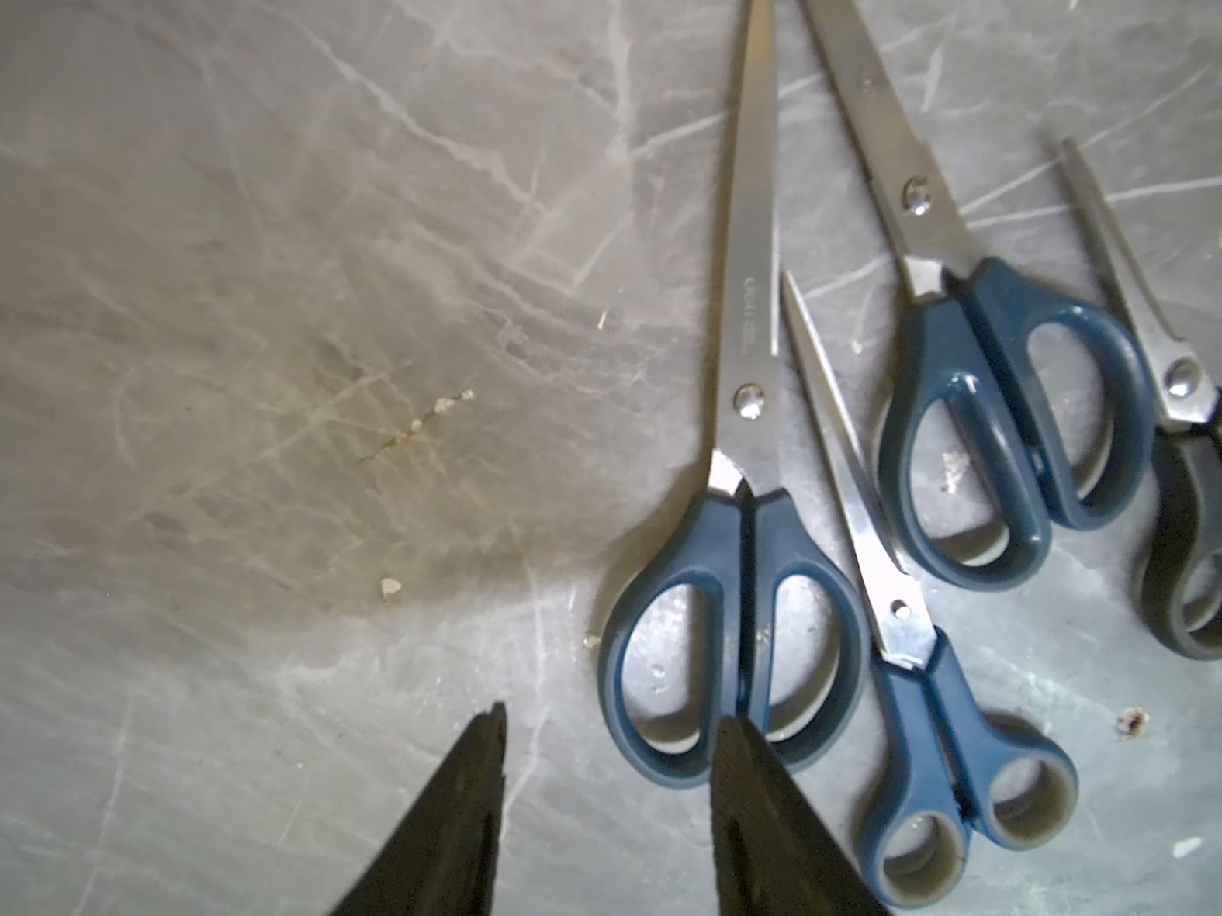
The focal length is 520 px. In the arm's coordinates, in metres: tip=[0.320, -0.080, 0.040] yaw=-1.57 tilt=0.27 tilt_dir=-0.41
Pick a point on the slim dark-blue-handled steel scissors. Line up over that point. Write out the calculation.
Slim dark-blue-handled steel scissors: at (979, 312)
Spot straight below the gripper: (586, 639)
Offset right in the picture ≈ 0.086 m
Offset up in the picture ≈ 0.073 m
Picture right, in the arm's axes = (cos(yaw), sin(yaw)) = (cos(-1.57), sin(-1.57)) = (0.001, -1.000)
Picture up, in the arm's axes = (-sin(yaw), cos(yaw)) = (1.000, 0.001)
Move = offset right × picture right + offset up × picture up = 0.086 × (0.001, -1.000) + 0.073 × (1.000, 0.001) = (0.073, -0.086) m
Goal = tip + move = (0.320, -0.080) + (0.073, -0.086) = (0.393, -0.166) m
Length of the move = √(0.073² + (-0.086)²) = 0.113 m
Already lined up (within 0.02 m)? 0.113 ≥ 0.02, so no
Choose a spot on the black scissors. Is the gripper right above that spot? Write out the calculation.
Black scissors: at (1196, 457)
Spot straight below the gripper: (586, 639)
Offset right in the picture ≈ 0.152 m
Offset up in the picture ≈ 0.040 m
Picture right, in the arm's axes = (cos(yaw), sin(yaw)) = (cos(-1.57), sin(-1.57)) = (0.001, -1.000)
Picture up, in the arm's axes = (-sin(yaw), cos(yaw)) = (1.000, 0.001)
Move = offset right × picture right + offset up × picture up = 0.152 × (0.001, -1.000) + 0.040 × (1.000, 0.001) = (0.040, -0.152) m
Goal = tip + move = (0.320, -0.080) + (0.040, -0.152) = (0.360, -0.232) m
Length of the move = √(0.040² + (-0.152)²) = 0.157 m
Lined up (within 0.02 m)? 0.157 ≥ 0.02, so no
